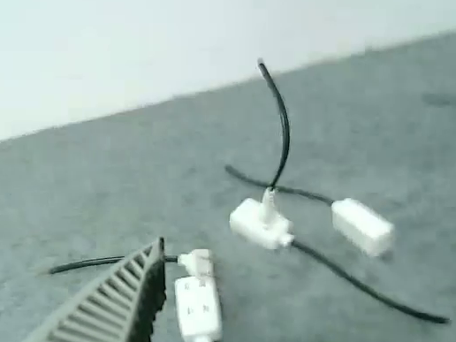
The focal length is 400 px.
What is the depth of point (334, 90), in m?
0.558
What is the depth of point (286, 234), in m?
0.359
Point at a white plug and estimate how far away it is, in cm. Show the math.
Location: (355, 220)
Endpoints: (351, 240), (372, 210)
Apparent size = sqrt((372 - 351)^2 + (240 - 210)^2) = 37 px
True size: about 3.2 cm
Depth = focal length * true size / apparent size = 400 * 3.2 / 37 = 34.6 cm
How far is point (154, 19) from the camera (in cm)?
51.9
